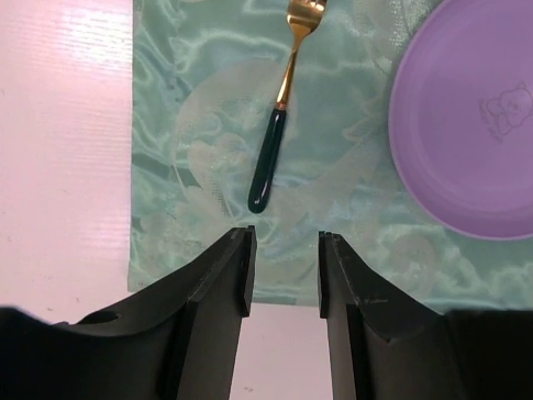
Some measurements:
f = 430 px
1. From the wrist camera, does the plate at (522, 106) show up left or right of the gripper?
right
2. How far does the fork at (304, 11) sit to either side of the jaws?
0.7 cm to the right
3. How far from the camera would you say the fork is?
29.2 cm
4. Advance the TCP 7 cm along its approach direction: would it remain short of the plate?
yes
